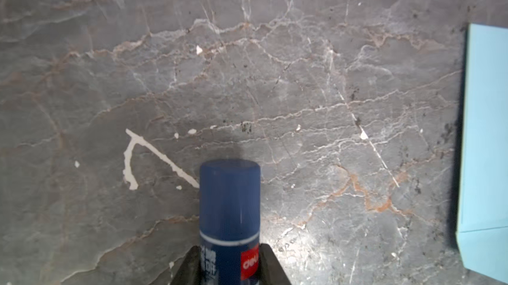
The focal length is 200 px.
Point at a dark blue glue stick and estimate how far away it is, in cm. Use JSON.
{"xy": [229, 218], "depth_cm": 7.2}
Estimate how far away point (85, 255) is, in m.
0.089
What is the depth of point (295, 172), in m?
0.101
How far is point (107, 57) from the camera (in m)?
0.085
